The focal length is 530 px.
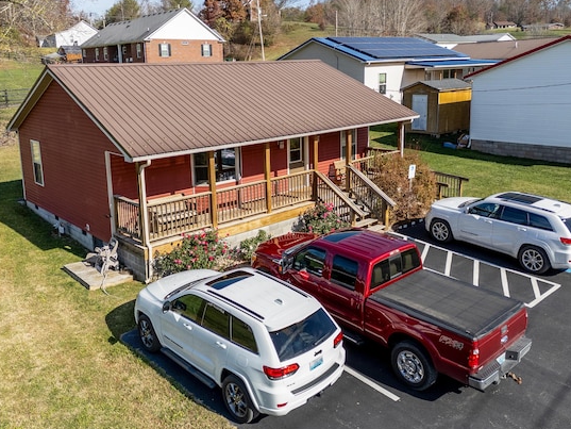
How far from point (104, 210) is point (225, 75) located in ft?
21.0

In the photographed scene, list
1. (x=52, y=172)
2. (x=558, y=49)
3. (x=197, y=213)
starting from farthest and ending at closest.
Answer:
(x=558, y=49) > (x=52, y=172) > (x=197, y=213)

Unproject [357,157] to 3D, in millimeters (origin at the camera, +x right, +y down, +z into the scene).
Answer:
(2841, -2257, 21002)

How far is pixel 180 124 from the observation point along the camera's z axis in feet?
46.5

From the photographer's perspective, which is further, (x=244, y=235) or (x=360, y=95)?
(x=360, y=95)

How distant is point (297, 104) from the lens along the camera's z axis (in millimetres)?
17524

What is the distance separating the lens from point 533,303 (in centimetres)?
1236

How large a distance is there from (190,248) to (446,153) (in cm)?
1964

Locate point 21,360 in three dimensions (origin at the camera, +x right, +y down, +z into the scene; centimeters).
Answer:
(-507, 280, 1022)

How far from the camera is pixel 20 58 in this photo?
3536cm

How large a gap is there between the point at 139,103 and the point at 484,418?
1130 centimetres

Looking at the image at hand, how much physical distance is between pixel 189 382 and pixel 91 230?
7.84 meters

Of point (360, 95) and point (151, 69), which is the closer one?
point (151, 69)

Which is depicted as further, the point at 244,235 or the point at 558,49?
the point at 558,49

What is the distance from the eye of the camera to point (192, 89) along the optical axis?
16.4 meters

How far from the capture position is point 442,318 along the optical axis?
8.72 metres

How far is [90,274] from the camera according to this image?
13.9 metres

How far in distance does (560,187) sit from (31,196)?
20933 mm

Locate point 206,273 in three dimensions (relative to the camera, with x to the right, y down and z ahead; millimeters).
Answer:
(-1710, 1271, 11578)

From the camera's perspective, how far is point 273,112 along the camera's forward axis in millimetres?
16487

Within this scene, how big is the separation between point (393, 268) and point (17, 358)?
7488 mm

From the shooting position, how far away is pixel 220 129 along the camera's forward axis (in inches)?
572

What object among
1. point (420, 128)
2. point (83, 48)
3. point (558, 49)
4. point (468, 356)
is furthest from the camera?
point (83, 48)
